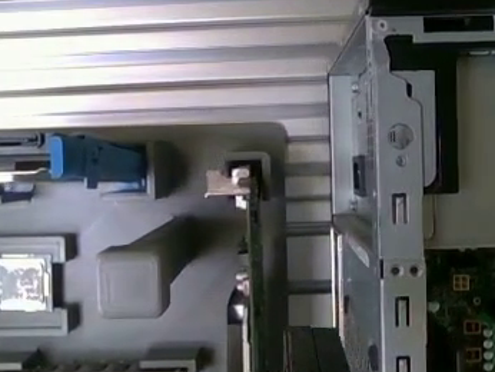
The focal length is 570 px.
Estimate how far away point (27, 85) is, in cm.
38.0
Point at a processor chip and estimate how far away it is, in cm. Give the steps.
Location: (22, 275)
Edge pixels: (24, 255), (24, 311)
Size in the image = 311 - 255 = 56 px
Physical size ≈ 3.6 cm
Distance from the camera = focal length * physical size / size in the image = 570 * 3.6 / 56 = 36.6 cm
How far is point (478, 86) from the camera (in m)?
0.222
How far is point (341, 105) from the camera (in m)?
0.368
